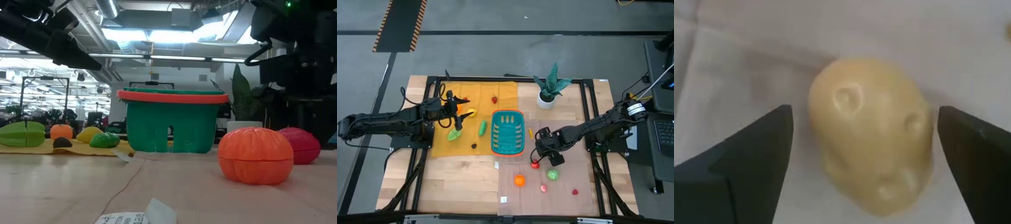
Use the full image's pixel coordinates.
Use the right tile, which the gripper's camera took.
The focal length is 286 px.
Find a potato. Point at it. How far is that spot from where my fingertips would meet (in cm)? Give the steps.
Where the fingertips would meet: at (861, 126), depth ≈ 10.9 cm
Potato: at (874, 134), depth ≈ 9.5 cm
Ahead = object depth - fingertip depth = 9.5 - 10.9 = -1.4 cm
Right of the fingertips ≈ 0.3 cm
Down from the fingertips ≈ 0.1 cm
Total distance = sqrt(ahead^2 + right^2 + down^2) = sqrt((-1.4)^2 + 0.3^2 + 0.1^2) = 1.4 cm
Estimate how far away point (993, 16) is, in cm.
12.2
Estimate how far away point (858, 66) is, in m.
0.102
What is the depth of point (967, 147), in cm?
8.6
